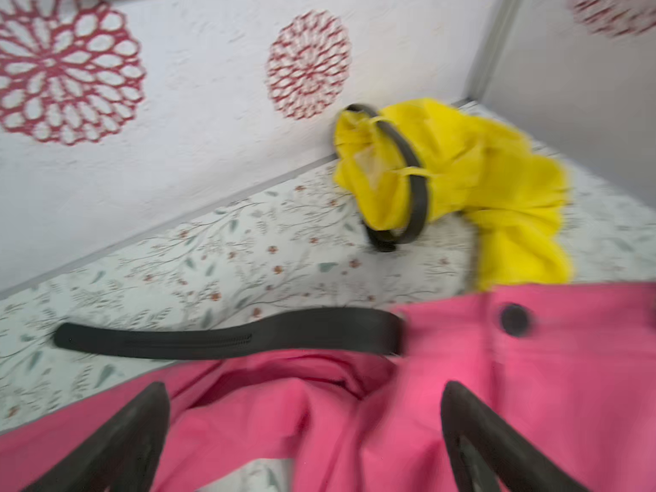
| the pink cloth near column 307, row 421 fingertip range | 26.0 cm. |
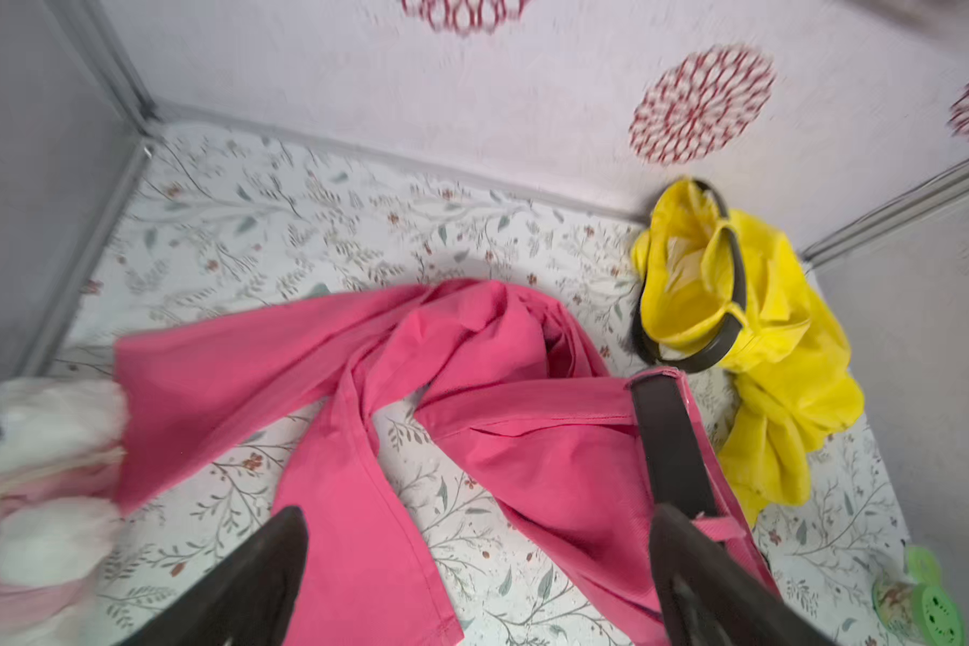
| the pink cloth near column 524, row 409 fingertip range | 20.5 cm. |
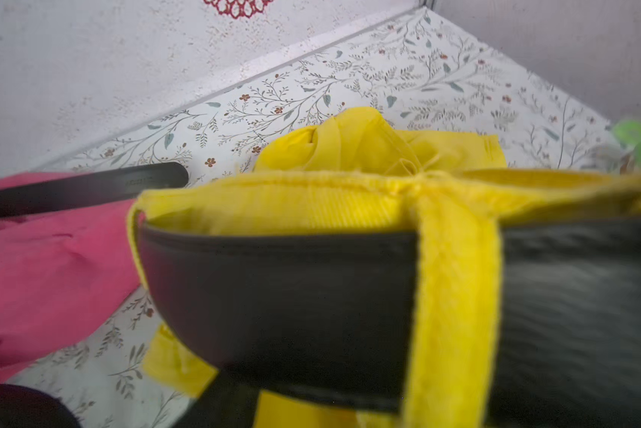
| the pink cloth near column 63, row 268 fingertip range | 32.7 cm. |
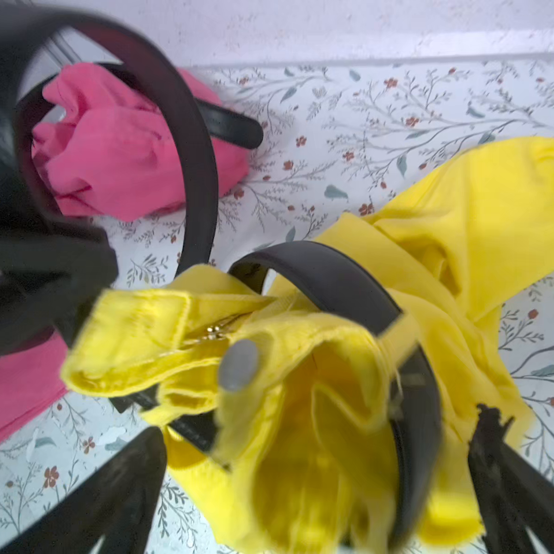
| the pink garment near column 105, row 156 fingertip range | 42.9 cm. |
